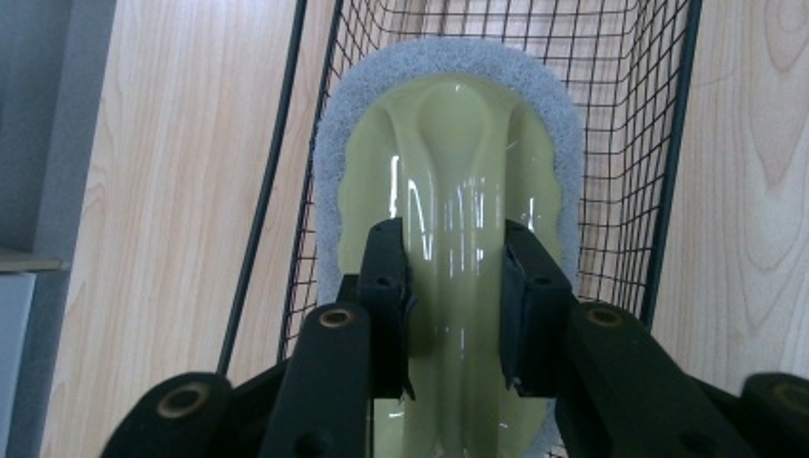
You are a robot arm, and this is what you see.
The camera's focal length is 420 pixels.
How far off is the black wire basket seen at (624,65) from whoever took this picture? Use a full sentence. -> The distance from the camera to the black wire basket seen at (624,65) is 22.2 centimeters.
